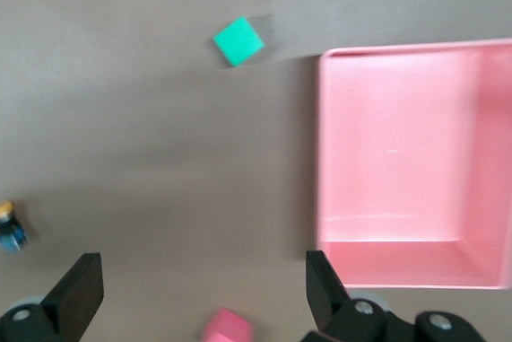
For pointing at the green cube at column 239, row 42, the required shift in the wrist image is up.
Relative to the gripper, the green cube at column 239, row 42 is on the right.
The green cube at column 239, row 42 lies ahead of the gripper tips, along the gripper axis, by 318 mm.
